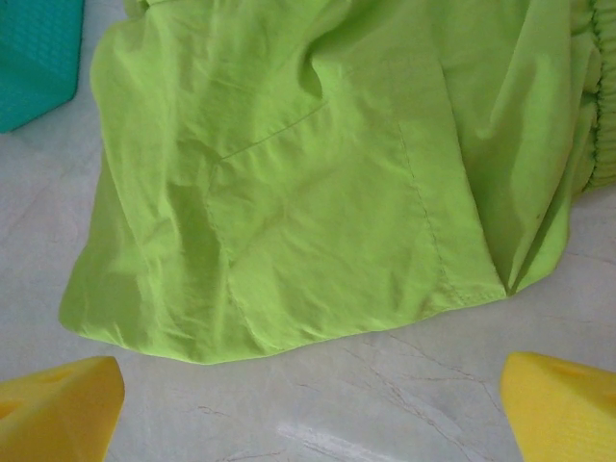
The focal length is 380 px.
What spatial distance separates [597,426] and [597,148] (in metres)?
0.165

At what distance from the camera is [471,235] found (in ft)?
0.586

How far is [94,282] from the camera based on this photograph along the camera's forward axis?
358 mm

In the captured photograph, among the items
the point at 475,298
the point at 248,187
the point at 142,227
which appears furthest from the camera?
the point at 142,227

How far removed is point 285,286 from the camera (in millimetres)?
225

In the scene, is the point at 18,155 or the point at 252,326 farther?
the point at 18,155

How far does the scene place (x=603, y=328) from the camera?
179 mm

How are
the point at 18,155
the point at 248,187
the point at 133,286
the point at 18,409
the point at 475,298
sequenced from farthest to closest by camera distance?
the point at 18,155
the point at 133,286
the point at 248,187
the point at 475,298
the point at 18,409

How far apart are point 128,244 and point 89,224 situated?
0.083 meters

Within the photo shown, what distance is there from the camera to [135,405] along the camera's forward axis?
337 millimetres

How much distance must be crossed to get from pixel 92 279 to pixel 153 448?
0.533ft

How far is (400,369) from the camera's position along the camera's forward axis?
22.5 cm

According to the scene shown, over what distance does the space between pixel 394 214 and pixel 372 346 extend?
0.091 meters

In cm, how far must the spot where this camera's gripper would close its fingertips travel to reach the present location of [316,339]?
14.0

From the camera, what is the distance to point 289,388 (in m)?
0.260

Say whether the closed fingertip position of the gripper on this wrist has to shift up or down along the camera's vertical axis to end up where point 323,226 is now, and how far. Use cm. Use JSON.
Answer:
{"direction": "up", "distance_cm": 3.8}

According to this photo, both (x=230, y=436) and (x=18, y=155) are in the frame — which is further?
(x=18, y=155)

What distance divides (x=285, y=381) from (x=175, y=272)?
107 millimetres

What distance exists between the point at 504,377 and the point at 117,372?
0.096m

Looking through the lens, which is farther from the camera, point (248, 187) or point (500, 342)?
point (248, 187)

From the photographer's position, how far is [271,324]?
0.784 ft

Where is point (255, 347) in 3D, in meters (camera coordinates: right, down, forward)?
(-0.033, 0.079, 0.257)

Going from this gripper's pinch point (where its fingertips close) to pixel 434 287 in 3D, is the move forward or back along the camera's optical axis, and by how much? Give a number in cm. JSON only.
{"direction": "forward", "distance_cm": 9.7}

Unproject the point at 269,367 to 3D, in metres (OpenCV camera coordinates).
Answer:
(-0.025, 0.097, 0.271)

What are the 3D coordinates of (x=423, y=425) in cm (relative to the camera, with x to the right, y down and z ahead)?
(6.9, 11.0, 21.4)

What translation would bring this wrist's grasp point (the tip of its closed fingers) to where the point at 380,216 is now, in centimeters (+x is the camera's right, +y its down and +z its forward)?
(3.8, -4.3, 10.3)

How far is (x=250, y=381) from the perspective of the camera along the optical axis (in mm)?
278
